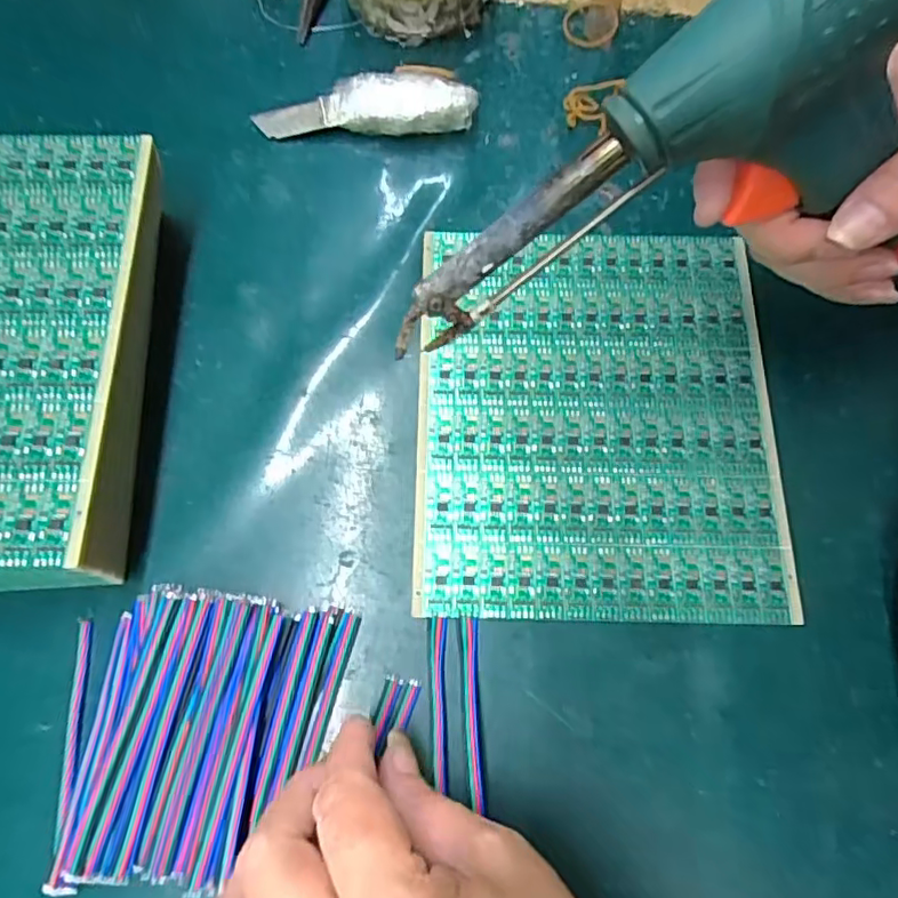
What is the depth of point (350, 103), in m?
0.34
